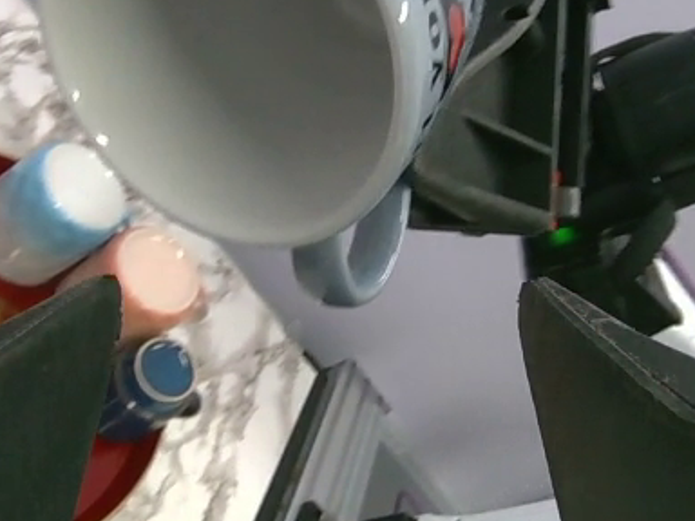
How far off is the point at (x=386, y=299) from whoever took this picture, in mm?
836 millimetres
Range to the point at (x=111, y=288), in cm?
14.8 centimetres
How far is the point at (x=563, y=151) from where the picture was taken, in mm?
235 millimetres
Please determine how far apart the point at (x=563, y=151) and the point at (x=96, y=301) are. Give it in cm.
16.2 centimetres
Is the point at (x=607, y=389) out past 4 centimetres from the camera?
Yes
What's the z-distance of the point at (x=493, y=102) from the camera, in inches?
8.2 inches
